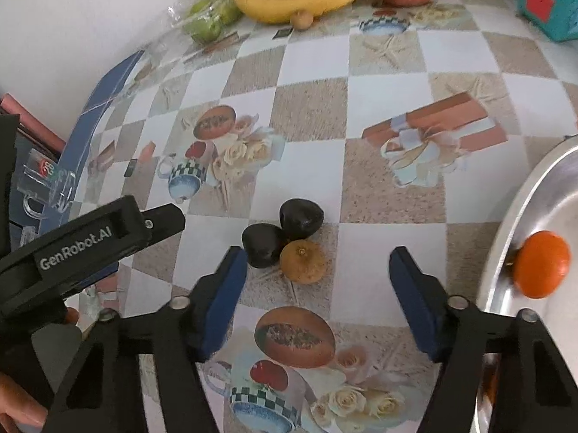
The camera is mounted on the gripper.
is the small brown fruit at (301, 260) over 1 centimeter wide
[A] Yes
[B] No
A
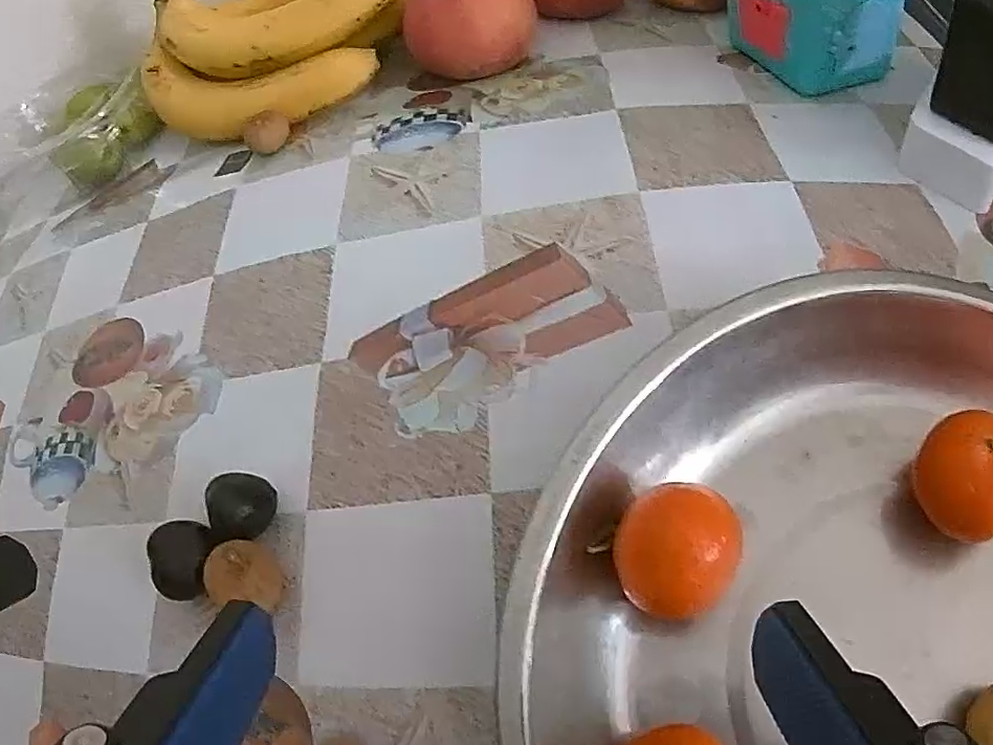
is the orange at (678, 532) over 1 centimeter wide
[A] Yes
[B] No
A
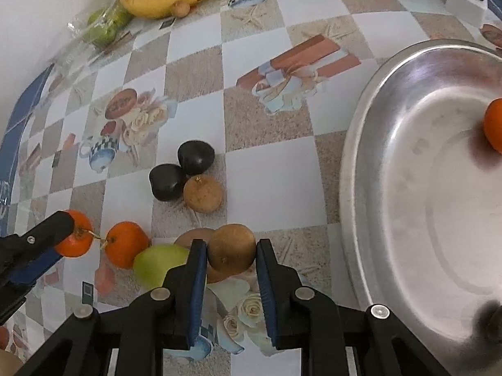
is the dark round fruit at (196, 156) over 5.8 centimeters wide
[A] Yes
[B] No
B
